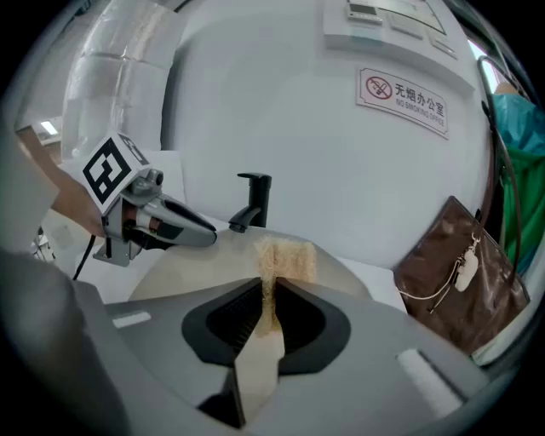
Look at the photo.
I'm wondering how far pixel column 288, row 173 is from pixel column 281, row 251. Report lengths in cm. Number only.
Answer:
25
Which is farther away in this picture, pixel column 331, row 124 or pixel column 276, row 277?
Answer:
pixel column 331, row 124
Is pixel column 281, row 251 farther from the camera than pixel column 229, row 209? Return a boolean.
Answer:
false
